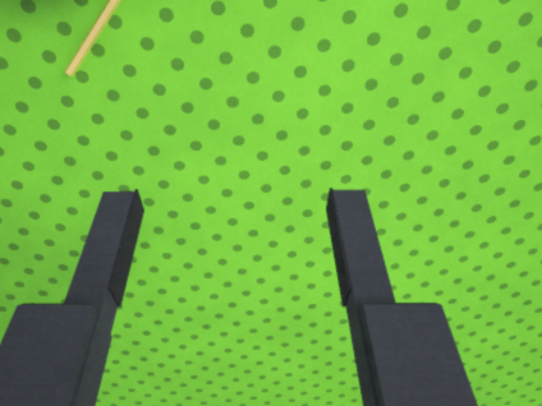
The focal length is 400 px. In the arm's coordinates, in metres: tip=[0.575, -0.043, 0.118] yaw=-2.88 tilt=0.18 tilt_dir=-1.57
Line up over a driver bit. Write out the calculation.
Driver bit: at (101, 21)
Where the gripper would land: (232, 84)
Error right in the image ≈ -0.071 m
Error up in the image ≈ 0.043 m
Image right, in the arm's axes = (cos(yaw), sin(yaw)) = (cos(-2.88), sin(-2.88)) = (-0.966, -0.259)
Image up, in the arm's axes = (-sin(yaw), cos(yaw)) = (0.259, -0.966)
Move = error right · image right + error up · image up = -0.071 · (-0.966, -0.259) + 0.043 · (0.259, -0.966) = (0.080, -0.023) m
Target = tip + move = (0.575, -0.043) + (0.080, -0.023) = (0.655, -0.066) m
Distance to move = √(0.080² + (-0.023)²) = 0.083 m
Lined up before moving (within 0.02 m)? 0.083 ≥ 0.02, so no
